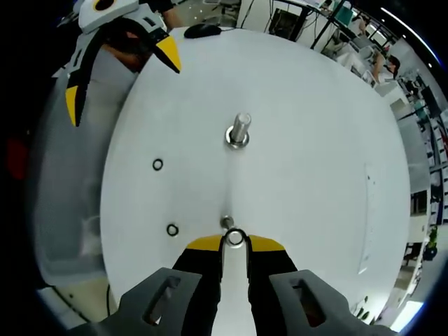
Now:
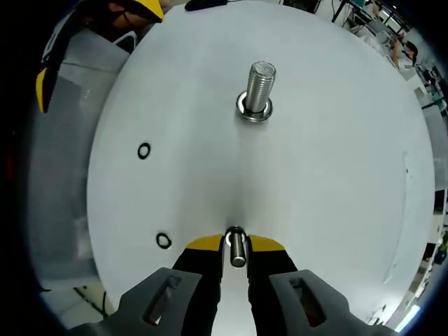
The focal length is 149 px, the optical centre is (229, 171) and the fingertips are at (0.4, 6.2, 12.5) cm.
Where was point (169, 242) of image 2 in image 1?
[176, 231]
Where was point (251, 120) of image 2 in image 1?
[234, 147]
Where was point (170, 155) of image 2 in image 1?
[177, 169]
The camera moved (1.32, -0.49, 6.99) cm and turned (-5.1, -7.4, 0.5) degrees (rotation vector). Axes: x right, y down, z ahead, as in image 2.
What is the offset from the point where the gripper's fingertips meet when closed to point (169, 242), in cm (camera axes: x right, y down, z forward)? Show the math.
In image 1: (176, 231)
Lens distortion: noticeable, but triangulation still works here
With the camera's turn undone = (176, 231) rotated by (5.1, 7.4, -0.5) degrees = (199, 215)
Parallax in x = 199 - 169 = 30 px
Pixels from centre = 199 - 229 = -30 px
Depth = (focal length * move right - pixels from centre * move ahead) / parallax = (149 * 1.32 - (-30) * 6.99) / 30 = (196.68 - (-209.7)) / 30 = 406.38 / 30 = 13.5 cm
Right of the camera: about -6.4 cm
Down from the camera: about 7.5 cm
From the fingertips = (right, down, depth) - fingertips = (-6.4, 7.5, 13.5) - (0.4, 6.2, 12.5) = (-6.8, 1.3, 1.0) cm
Would closing now pinch that exact spot? no
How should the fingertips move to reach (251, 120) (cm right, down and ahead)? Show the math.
In image 1: (234, 147)
Lens distortion: too large to triangulate
Depth by eye: about 13.4 cm
Right of the camera: about 2.1 cm
Down from the camera: about -4.8 cm
From the fingertips = (right, down, depth) - fingertips = (2.1, -4.8, 13.4) - (0.4, 6.2, 12.5) = (1.7, -11.0, 0.9) cm
Would closing now pinch that exact spot? no
